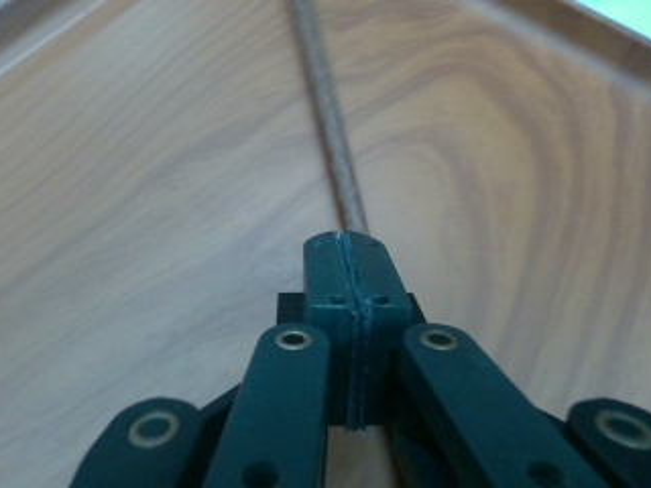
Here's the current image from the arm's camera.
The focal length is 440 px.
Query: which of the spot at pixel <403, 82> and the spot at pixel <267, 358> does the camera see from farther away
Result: the spot at pixel <403, 82>
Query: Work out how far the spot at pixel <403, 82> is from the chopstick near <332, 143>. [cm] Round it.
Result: 3 cm
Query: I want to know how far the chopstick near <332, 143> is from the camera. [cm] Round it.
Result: 13 cm
